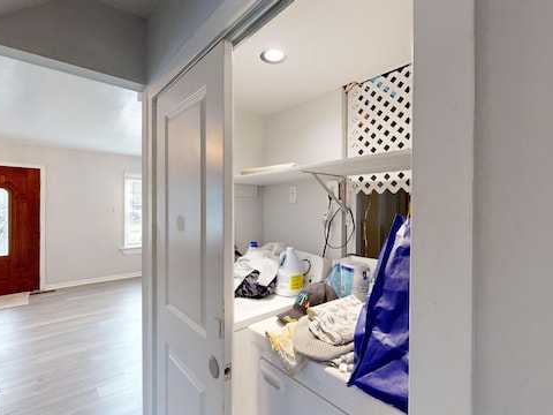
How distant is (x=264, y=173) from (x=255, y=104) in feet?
2.19

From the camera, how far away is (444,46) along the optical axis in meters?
0.37

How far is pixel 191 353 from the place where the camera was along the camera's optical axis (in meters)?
1.07

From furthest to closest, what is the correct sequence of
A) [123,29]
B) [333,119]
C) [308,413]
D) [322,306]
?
[333,119] → [123,29] → [322,306] → [308,413]

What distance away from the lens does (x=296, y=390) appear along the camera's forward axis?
101 cm

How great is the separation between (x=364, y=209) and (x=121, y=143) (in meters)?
4.02

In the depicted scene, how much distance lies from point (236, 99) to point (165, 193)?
3.12ft

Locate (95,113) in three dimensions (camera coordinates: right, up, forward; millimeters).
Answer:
(-1803, 944, 3017)

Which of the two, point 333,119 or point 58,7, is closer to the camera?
point 58,7

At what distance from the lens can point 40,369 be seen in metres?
2.51

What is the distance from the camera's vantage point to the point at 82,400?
2126 mm

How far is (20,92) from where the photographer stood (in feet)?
8.18

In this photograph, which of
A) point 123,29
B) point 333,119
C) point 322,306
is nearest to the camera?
point 322,306

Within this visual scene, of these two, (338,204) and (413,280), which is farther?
(338,204)

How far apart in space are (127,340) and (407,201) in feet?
9.93

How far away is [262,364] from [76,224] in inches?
192

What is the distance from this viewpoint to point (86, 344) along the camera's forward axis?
2.93 m

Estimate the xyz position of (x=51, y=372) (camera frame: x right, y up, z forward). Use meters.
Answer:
(-1.81, -1.34, 2.46)

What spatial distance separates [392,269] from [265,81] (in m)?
1.33

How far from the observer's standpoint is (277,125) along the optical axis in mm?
2141

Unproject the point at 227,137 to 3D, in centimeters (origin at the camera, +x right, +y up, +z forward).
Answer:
(-15, 21, 89)

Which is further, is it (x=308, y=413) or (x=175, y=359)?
(x=175, y=359)

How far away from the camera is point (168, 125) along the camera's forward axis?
127cm
